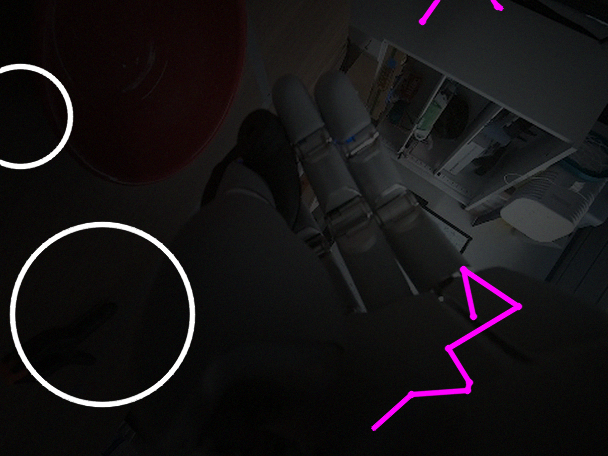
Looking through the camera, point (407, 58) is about 188.6 cm away.
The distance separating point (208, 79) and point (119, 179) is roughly 11.6 cm.
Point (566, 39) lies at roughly 142.6 cm from the camera.
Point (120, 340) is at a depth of 42.3 cm.
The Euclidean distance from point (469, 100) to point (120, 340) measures 239.4 cm.
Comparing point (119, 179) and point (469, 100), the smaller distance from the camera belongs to point (119, 179).
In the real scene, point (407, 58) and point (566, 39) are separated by 73.8 cm, point to point.
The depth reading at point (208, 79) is 25.1 cm.
